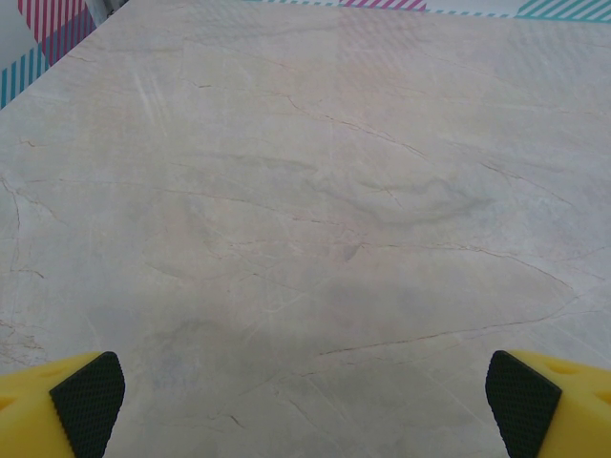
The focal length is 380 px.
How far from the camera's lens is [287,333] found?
0.514ft

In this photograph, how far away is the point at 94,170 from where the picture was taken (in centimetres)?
22.1

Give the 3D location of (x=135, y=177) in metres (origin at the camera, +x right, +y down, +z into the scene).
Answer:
(-0.096, -0.030, 0.216)

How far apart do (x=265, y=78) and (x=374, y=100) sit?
0.083 meters

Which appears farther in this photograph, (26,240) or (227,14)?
(227,14)

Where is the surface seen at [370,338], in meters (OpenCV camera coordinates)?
(0.029, 0.045, 0.155)

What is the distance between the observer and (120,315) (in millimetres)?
163

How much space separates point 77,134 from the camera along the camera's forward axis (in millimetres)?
243

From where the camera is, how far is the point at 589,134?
0.763ft

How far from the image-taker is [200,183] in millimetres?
212

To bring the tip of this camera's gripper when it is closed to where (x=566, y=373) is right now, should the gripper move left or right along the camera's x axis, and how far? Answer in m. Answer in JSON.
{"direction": "right", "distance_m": 0.053}

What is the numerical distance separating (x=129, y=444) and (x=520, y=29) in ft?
1.326

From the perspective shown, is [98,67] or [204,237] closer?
[204,237]

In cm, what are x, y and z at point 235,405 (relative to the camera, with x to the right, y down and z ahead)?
(-2.4, 6.6, 14.0)

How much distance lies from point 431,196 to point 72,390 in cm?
18.1

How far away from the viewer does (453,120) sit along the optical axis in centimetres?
24.4

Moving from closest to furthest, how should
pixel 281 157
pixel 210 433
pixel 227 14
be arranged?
pixel 210 433 → pixel 281 157 → pixel 227 14

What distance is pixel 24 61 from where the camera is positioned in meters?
0.337

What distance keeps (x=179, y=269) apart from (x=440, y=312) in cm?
12.0

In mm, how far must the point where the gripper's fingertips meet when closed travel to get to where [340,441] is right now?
57

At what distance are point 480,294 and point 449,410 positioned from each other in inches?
2.13

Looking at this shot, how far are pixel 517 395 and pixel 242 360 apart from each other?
10.0 centimetres

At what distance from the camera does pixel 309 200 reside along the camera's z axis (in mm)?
203

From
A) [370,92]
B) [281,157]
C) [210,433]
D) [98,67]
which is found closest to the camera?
[210,433]

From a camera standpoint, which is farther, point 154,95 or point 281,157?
point 154,95

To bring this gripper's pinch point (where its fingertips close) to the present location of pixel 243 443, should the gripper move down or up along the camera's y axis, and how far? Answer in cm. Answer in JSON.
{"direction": "down", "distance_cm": 4.1}

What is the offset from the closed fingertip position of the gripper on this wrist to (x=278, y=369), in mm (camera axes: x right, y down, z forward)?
(-9, 20, 55)
